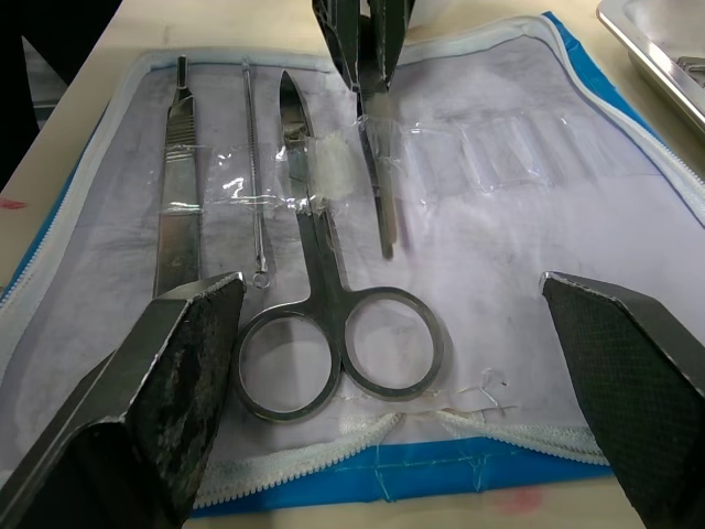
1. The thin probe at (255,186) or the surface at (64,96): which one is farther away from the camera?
The surface at (64,96).
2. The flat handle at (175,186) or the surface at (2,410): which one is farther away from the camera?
The flat handle at (175,186).
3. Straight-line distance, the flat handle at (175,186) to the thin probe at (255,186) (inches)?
0.8 inches.
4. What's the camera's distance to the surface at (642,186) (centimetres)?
11.9 centimetres.
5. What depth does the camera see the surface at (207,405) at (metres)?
0.076 metres.
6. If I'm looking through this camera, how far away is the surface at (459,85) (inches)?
6.0 inches.
